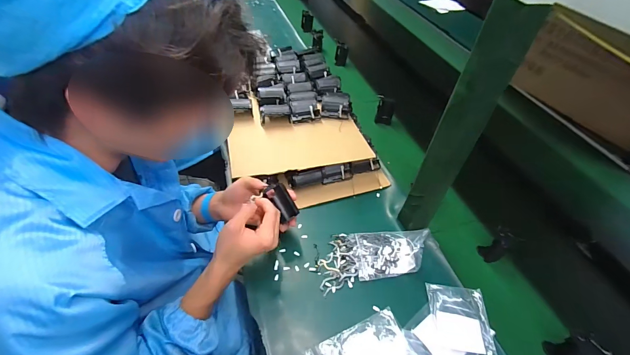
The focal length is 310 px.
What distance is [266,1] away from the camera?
1426mm

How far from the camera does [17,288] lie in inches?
11.12

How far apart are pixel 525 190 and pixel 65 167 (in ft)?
2.77

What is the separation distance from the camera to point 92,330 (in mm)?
336

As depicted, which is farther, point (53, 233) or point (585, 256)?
point (585, 256)

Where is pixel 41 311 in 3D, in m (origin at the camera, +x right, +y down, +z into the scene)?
(-0.253, 0.124, 0.292)

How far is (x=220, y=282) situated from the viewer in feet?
1.55

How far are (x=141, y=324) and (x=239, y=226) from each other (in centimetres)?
20.7

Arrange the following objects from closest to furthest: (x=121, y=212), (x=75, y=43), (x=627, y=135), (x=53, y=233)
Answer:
(x=75, y=43)
(x=53, y=233)
(x=121, y=212)
(x=627, y=135)

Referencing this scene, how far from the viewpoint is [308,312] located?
0.50 metres

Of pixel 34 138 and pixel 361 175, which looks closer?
pixel 34 138

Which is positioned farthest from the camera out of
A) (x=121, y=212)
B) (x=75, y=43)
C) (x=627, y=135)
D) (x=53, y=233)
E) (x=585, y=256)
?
(x=627, y=135)

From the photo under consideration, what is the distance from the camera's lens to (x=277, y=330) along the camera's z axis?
47.8 cm

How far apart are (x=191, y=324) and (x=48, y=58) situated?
1.192 feet

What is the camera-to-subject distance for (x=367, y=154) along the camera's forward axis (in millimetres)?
674

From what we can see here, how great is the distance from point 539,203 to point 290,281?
1.893 feet

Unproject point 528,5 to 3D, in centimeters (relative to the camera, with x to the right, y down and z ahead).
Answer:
(21.3, -17.1, 31.2)

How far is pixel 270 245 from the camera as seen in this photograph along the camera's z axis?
1.523ft

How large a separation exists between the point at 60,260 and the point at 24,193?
7.4 centimetres

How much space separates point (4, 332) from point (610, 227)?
92.4 cm

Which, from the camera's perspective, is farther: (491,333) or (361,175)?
(361,175)

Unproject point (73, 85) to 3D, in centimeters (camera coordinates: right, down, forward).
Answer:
(-21.7, -8.3, 28.5)

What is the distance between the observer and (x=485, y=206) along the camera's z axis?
0.75 metres
